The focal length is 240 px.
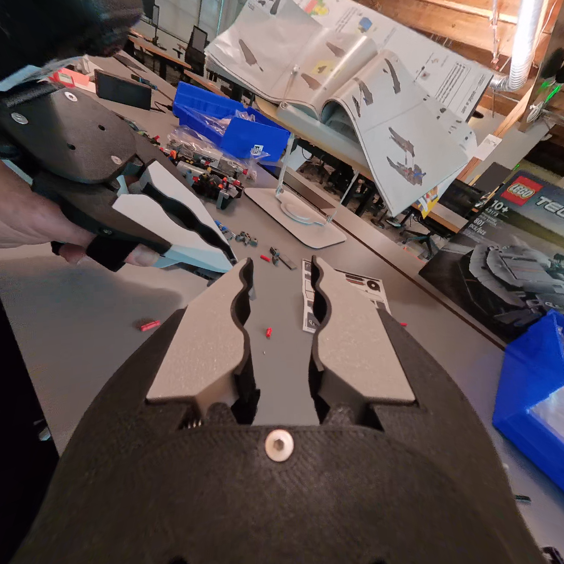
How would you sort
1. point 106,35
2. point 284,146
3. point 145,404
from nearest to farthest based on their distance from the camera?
point 145,404
point 106,35
point 284,146

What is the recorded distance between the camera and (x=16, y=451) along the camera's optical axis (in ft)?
0.45

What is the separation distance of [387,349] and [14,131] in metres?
0.20

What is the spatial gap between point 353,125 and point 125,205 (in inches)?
13.32

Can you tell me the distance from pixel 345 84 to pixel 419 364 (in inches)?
18.20

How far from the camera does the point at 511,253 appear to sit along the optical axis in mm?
458

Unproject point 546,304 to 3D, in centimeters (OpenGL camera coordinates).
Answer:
(48.7, -4.2, -43.6)

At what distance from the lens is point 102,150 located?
14.9cm

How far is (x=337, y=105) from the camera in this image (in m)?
0.39

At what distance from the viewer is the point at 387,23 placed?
45.9 centimetres

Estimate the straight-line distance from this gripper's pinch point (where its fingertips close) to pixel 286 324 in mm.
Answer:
146

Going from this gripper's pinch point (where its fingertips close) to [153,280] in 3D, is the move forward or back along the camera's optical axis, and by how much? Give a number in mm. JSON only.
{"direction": "forward", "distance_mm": 101}

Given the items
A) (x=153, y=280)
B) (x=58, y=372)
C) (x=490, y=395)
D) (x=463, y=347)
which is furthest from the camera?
(x=463, y=347)

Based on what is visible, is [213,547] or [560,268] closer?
[213,547]

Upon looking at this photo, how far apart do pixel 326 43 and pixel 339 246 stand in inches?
14.65

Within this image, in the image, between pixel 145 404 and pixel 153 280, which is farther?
pixel 153 280

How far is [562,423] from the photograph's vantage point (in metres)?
0.27

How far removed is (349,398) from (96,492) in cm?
5.8

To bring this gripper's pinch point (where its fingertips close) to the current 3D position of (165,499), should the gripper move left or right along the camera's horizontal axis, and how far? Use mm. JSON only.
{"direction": "left", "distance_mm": 21}

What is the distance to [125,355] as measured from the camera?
0.621 feet

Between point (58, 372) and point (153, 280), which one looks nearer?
point (58, 372)

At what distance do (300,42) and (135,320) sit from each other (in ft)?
1.83

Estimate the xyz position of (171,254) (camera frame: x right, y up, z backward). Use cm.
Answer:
(-8.3, 2.0, -17.7)

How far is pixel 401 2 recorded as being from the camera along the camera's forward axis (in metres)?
4.65

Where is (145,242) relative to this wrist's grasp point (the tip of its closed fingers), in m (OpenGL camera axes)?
(-0.091, 0.011, -0.005)

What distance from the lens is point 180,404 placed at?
61 mm

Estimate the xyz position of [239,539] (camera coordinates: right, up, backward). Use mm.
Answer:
(-7, -42, -38)
